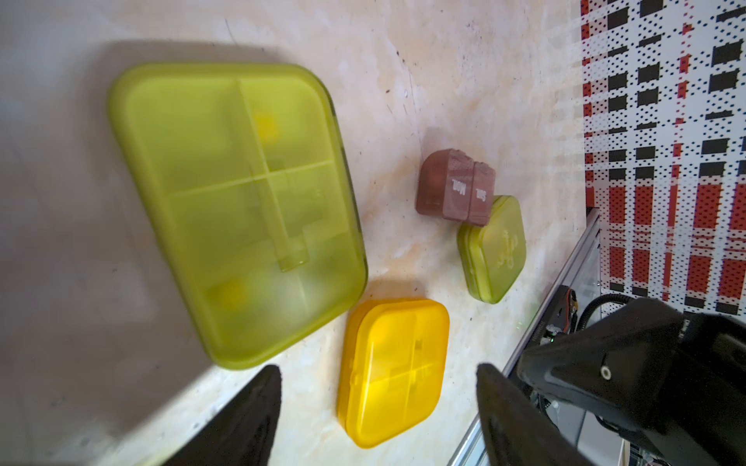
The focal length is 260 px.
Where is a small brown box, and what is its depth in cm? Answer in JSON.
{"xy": [447, 172], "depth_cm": 15.3}
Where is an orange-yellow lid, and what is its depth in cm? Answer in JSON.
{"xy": [397, 331], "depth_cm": 14.5}
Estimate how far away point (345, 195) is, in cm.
11.1
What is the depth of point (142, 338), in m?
0.09
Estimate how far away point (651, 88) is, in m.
0.38
